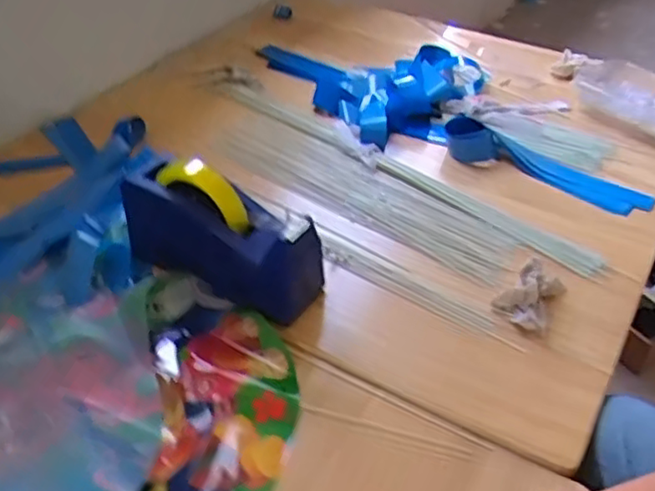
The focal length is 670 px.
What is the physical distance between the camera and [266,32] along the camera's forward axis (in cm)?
120.1

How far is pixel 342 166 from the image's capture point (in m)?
0.846

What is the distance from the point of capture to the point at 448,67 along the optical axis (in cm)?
100.7

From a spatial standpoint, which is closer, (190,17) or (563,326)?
(563,326)

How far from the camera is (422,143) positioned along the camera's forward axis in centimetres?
88.5

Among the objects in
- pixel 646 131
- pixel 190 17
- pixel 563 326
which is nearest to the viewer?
pixel 563 326

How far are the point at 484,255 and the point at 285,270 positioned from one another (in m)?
0.229

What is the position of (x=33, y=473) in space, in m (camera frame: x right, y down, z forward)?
(-0.218, 0.169, 0.506)

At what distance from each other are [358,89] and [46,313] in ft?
1.750

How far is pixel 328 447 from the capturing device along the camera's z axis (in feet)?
1.796

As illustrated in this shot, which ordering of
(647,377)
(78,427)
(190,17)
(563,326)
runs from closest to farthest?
(78,427) → (563,326) → (647,377) → (190,17)

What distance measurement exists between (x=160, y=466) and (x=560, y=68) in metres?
0.814

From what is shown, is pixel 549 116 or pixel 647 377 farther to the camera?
pixel 647 377

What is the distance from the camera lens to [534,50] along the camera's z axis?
105.8 cm

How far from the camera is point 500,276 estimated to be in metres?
0.689

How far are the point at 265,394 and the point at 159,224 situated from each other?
0.652ft

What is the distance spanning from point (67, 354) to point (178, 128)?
0.402m

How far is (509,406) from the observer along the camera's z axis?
1.860 ft

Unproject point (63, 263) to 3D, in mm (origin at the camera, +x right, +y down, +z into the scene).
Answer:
(-265, 18, 683)

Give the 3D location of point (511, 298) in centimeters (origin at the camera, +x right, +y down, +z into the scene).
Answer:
(18.1, 5.2, 65.0)

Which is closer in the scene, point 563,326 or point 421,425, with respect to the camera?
point 421,425

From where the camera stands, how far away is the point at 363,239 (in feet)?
2.417
